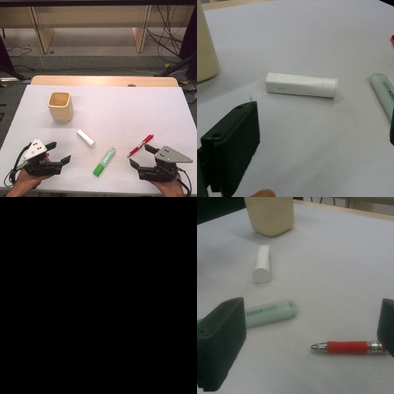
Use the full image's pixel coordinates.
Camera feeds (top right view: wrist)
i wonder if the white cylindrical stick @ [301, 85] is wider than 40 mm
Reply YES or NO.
NO
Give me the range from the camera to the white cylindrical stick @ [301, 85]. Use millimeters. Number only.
220
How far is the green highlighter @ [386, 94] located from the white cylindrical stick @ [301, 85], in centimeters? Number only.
11.3
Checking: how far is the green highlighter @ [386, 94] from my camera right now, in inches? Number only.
9.3
